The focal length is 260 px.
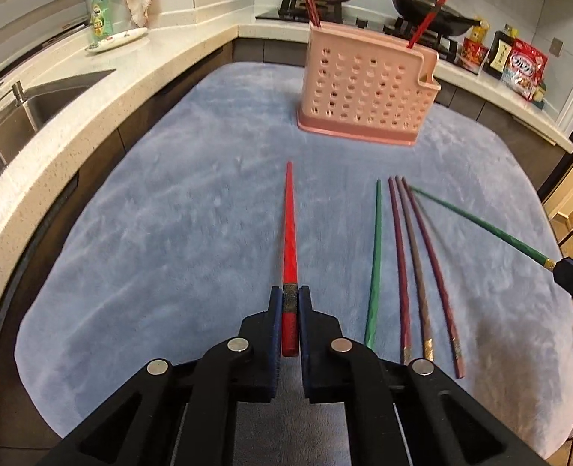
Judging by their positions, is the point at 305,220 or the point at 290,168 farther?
the point at 290,168

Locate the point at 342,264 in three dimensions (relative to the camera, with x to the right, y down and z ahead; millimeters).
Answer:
(50, 28, 231)

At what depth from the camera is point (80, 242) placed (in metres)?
0.21

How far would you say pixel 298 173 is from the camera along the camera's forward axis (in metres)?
0.29

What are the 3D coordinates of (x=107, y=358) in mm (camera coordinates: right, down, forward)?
(-144, 102, 158)

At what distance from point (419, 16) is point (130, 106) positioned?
914 mm

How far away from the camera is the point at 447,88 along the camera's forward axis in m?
0.60

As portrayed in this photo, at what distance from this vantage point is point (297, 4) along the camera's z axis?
699mm

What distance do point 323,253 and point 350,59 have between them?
0.732ft

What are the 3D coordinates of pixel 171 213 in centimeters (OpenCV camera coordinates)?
(-11.3, -1.8, 24.3)

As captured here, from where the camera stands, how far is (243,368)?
7.6 cm

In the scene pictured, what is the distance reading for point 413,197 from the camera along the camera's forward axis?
28.7 cm

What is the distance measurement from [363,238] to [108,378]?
0.26 meters

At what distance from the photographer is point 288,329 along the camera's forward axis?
4.39 inches

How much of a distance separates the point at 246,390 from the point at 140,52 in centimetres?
63.6

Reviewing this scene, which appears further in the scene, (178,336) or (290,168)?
(290,168)

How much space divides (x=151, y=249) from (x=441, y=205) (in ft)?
1.08

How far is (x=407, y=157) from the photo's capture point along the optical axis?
336 millimetres

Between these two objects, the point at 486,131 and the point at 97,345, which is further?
the point at 486,131

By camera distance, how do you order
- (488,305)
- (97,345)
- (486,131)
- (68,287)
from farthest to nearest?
(486,131) → (488,305) → (68,287) → (97,345)

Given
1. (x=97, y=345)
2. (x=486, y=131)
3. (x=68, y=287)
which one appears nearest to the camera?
(x=97, y=345)

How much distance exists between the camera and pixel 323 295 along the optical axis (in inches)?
8.39

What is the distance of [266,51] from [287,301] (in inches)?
29.96
